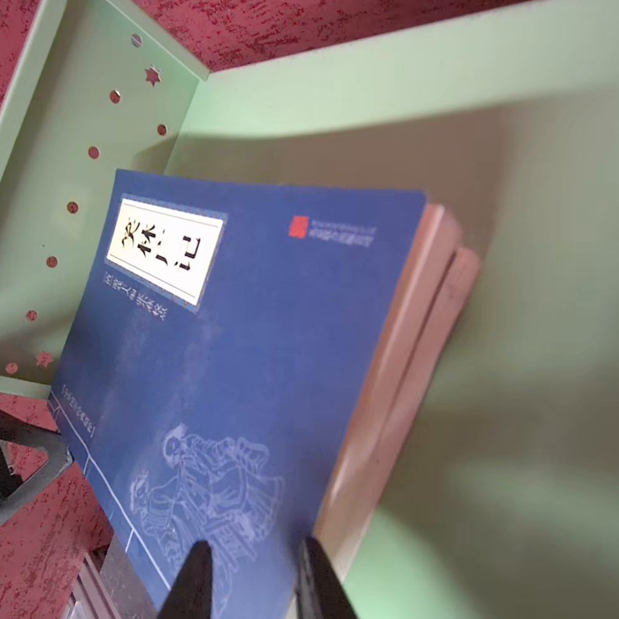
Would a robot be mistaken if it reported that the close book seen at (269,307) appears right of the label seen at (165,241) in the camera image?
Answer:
no
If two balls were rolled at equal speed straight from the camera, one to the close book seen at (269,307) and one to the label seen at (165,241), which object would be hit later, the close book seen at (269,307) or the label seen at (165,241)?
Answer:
the label
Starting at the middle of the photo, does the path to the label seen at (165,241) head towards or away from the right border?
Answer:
away from
